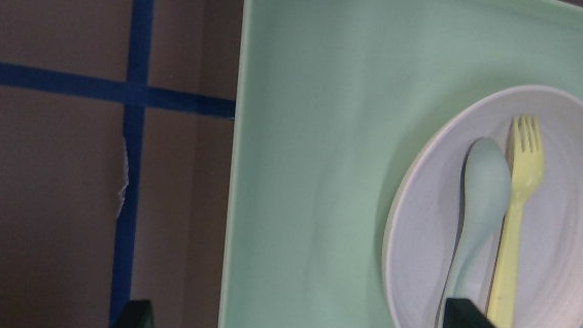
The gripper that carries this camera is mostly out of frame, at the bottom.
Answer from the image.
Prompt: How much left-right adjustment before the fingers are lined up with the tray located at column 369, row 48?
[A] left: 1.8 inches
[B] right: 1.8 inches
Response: B

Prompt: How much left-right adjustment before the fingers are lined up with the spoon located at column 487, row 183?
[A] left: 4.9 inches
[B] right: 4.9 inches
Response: B

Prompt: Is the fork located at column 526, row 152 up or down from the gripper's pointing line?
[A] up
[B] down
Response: A

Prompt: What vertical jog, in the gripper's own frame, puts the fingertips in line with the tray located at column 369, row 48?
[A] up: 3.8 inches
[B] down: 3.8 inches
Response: A

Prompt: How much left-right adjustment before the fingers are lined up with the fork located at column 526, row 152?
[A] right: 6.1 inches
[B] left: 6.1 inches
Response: A

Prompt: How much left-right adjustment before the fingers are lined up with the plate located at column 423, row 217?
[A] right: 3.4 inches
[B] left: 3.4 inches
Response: A

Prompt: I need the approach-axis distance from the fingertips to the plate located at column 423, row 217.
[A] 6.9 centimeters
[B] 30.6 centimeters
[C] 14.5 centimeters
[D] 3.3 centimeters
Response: C

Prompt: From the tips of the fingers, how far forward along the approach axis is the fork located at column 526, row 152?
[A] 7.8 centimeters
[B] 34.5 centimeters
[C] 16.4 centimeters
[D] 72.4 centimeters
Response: C

